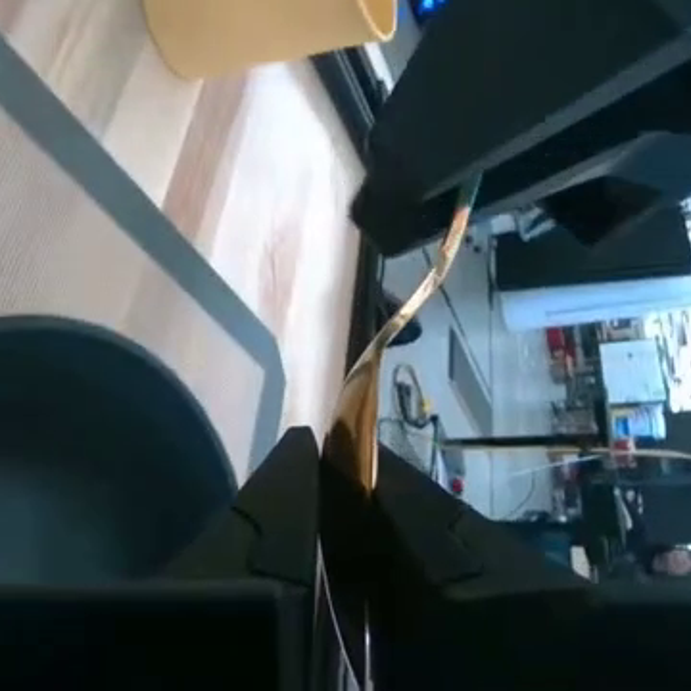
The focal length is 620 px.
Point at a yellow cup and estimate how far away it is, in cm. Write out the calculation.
Position in the image: (219, 37)
Opposite edges: (154, 39), (386, 39)
Apparent size = 386 - 154 = 232 px
Actual size ≈ 11.1 cm
Distance from the camera = focal length × actual size / apparent size = 620 × 11.1 / 232 = 29.7 cm
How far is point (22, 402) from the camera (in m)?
0.159
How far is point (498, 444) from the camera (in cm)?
334.9
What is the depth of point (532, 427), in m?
5.735
